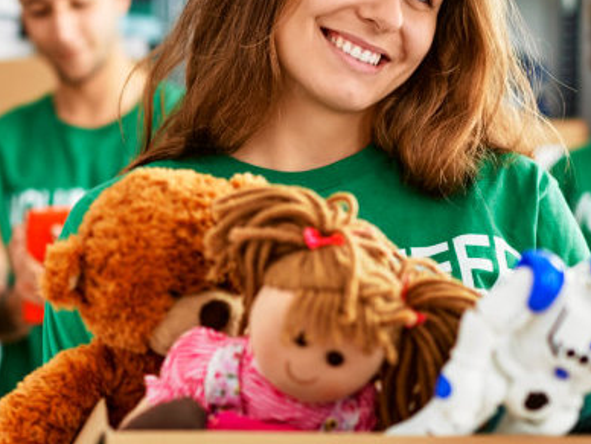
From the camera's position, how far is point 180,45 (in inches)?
50.4

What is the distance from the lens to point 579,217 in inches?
80.1

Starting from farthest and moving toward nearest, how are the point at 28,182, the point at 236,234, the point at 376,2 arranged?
the point at 28,182, the point at 376,2, the point at 236,234

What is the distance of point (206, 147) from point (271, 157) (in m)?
0.06

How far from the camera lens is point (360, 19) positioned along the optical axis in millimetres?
1122

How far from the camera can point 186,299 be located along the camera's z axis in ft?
2.82

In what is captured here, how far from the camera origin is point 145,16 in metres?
3.06

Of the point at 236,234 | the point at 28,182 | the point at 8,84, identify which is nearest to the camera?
the point at 236,234

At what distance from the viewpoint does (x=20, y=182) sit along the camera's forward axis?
2.36m

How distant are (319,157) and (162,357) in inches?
14.4

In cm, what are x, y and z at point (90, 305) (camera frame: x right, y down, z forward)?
(-14, 6, 88)

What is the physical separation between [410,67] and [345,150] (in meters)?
0.11

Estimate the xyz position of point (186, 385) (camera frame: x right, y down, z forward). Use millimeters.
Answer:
(-67, 100, 790)

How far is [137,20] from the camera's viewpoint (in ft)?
9.81

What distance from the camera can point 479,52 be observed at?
1211 millimetres

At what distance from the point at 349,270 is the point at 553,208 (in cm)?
52

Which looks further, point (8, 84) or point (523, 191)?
point (8, 84)

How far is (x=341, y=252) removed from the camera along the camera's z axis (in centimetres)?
71

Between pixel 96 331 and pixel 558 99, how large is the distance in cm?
238

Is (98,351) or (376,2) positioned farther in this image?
(376,2)

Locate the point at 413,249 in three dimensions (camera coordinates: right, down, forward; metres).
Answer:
(0.10, 0.02, 1.12)

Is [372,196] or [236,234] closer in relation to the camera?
[236,234]

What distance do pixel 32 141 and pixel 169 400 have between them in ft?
5.59
